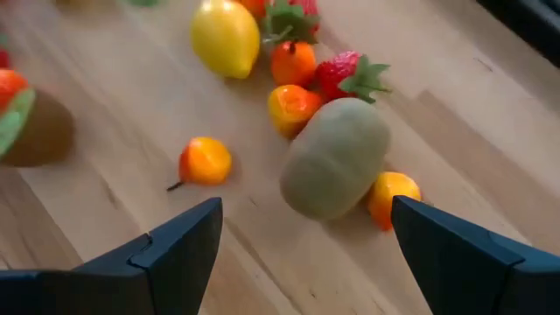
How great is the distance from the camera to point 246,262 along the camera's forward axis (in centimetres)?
18.2

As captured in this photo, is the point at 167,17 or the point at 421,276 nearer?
the point at 421,276

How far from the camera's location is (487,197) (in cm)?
17.8

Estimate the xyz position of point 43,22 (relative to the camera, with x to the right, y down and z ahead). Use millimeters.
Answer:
(-190, -106, 220)

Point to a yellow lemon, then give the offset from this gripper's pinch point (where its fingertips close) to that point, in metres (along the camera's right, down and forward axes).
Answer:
[225, 35], offset (-0.047, -0.092, 0.060)

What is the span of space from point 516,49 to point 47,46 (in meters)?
0.341

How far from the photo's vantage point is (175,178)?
0.194 m

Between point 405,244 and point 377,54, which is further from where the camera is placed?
point 377,54

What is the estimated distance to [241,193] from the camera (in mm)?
189

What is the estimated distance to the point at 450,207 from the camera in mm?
178

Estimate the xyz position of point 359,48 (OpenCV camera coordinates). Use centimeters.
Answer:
(5.2, -7.6, 19.8)

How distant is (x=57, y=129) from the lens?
0.596ft

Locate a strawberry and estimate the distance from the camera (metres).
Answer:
[347,74], 0.167 metres

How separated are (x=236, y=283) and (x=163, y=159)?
97 mm

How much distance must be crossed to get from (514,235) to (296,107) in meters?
0.156

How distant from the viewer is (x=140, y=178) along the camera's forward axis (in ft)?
0.642

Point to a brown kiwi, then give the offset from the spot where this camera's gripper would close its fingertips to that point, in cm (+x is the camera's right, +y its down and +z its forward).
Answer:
(335,157), offset (1.5, -1.8, 3.9)

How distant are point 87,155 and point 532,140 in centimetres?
30.1

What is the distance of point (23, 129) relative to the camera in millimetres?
163

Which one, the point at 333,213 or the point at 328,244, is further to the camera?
the point at 328,244
